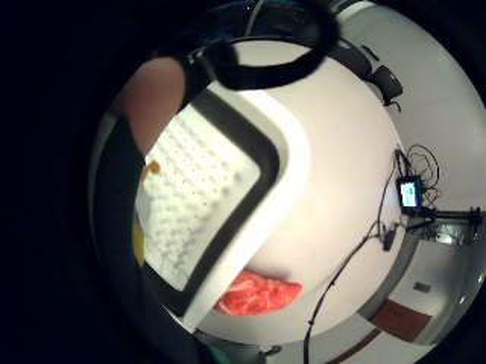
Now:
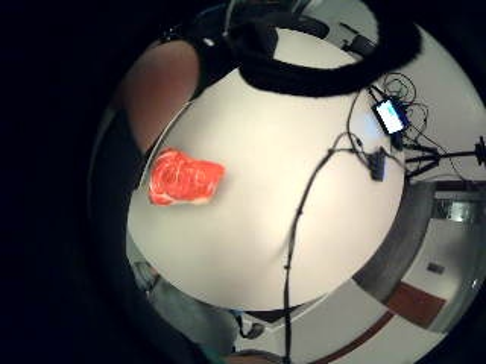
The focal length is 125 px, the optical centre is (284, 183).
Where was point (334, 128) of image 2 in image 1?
[371, 218]
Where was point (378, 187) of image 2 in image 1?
[386, 254]
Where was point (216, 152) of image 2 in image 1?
[278, 256]
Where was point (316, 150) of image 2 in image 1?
[355, 243]
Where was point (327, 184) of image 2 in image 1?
[355, 264]
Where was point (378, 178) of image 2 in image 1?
[388, 248]
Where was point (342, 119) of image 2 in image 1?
[377, 206]
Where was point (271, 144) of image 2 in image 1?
[326, 246]
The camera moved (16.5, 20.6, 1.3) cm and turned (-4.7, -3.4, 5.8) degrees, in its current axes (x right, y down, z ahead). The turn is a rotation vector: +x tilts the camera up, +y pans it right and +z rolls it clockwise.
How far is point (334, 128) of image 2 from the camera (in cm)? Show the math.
Match in image 1: (371, 218)
Lens distortion: too large to triangulate
Depth ≈ 29.8 cm
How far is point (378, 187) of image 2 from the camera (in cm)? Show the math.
Match in image 1: (386, 254)
Lens distortion: too large to triangulate
Depth ≈ 32.5 cm
